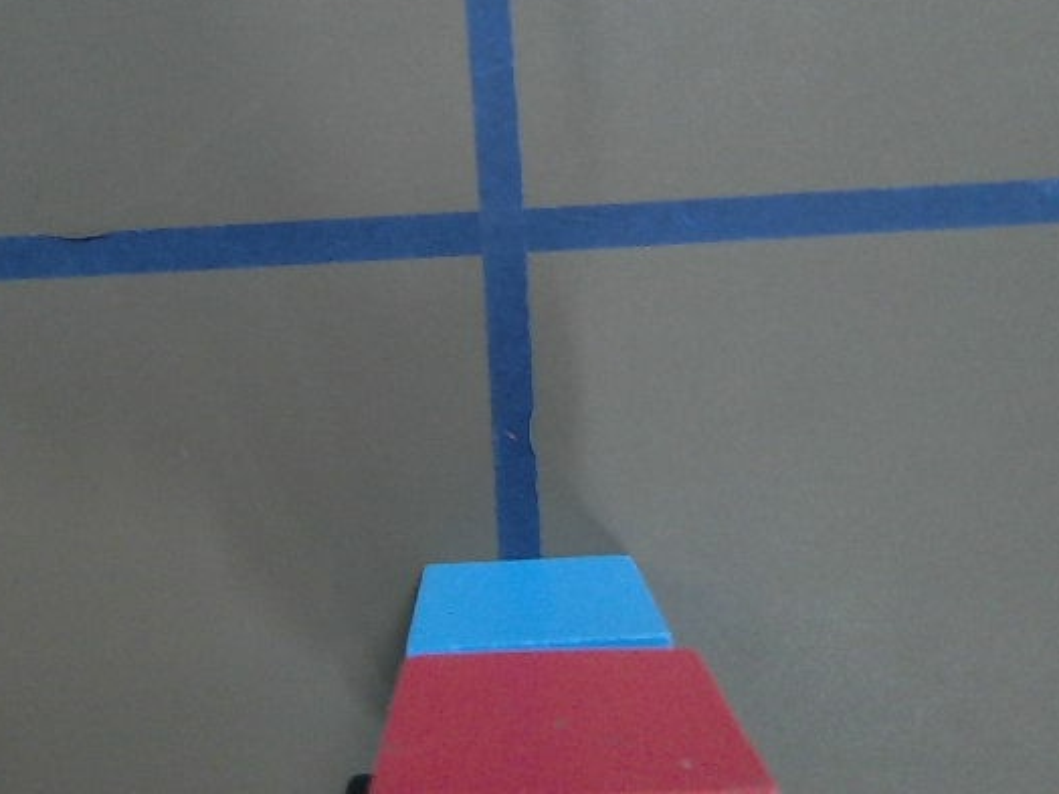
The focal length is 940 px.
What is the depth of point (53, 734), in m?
0.224
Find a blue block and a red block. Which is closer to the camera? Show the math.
Blue block: at (593, 592), depth ≈ 19.6 cm
Red block: at (587, 722), depth ≈ 14.0 cm
Comparison: 14.0 < 19.6
Closer to the camera: red block
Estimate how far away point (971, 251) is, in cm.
21.7
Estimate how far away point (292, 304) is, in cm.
21.9
